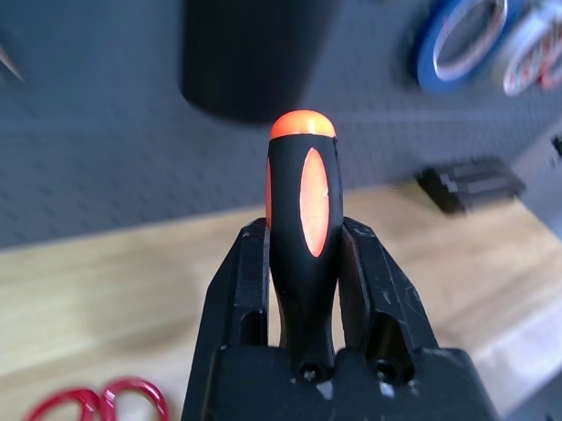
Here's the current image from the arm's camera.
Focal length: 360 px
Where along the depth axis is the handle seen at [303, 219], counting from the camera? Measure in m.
0.114 m
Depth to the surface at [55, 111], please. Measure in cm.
22.1 cm
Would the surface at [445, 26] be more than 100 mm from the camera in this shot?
yes
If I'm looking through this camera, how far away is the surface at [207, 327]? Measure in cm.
7.7 cm
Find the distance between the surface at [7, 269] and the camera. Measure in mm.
278 mm
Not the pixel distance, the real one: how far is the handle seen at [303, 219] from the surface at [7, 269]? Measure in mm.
280 mm
